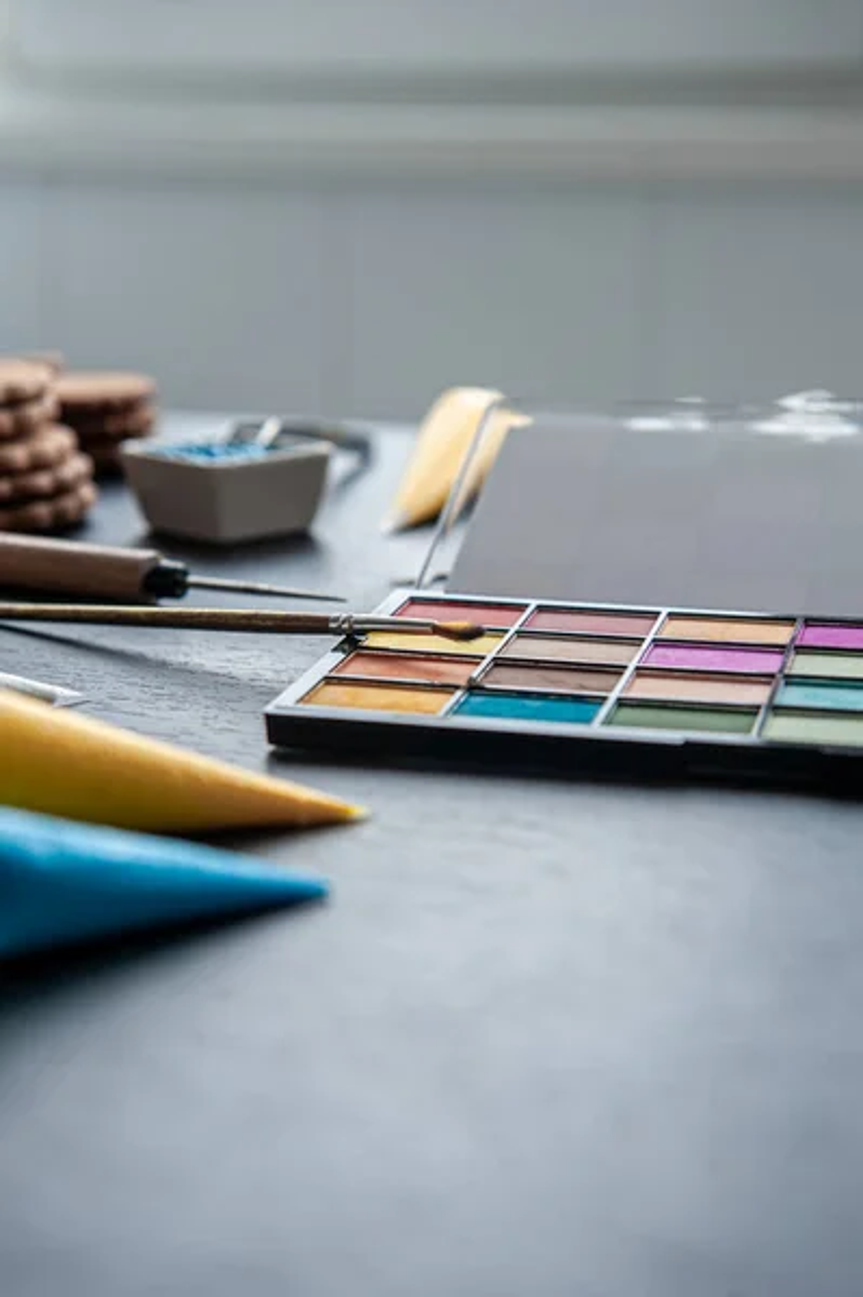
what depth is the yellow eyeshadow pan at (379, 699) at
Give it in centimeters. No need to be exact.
It's about 57 centimeters away.
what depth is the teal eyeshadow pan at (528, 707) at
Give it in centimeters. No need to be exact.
It's about 56 centimeters away.
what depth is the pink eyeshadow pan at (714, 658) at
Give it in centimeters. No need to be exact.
It's about 59 centimeters away.
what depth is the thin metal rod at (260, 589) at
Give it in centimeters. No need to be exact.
It's about 66 centimeters away.
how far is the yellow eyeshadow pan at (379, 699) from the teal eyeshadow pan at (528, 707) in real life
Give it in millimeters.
I get 32 millimeters.
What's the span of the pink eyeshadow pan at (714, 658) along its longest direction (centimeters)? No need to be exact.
I make the pink eyeshadow pan at (714, 658) about 3 centimeters.
